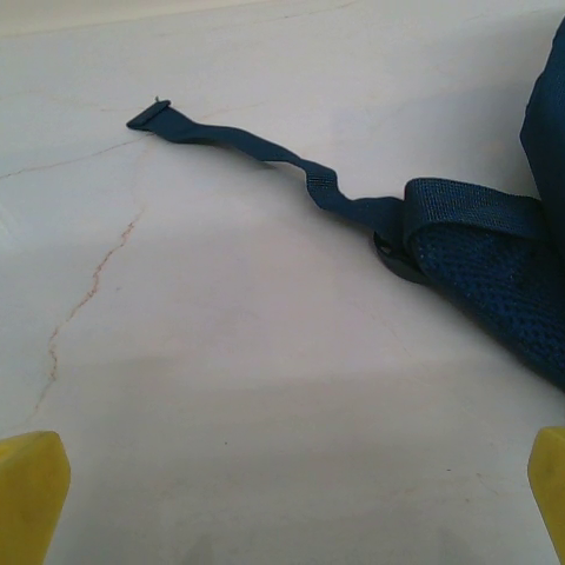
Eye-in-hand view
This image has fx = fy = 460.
gripper pushed 3 cm where it points... still short of the bag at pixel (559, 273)?
yes
Does the end effector need a leftward or rightward shift to align with the bag?
right
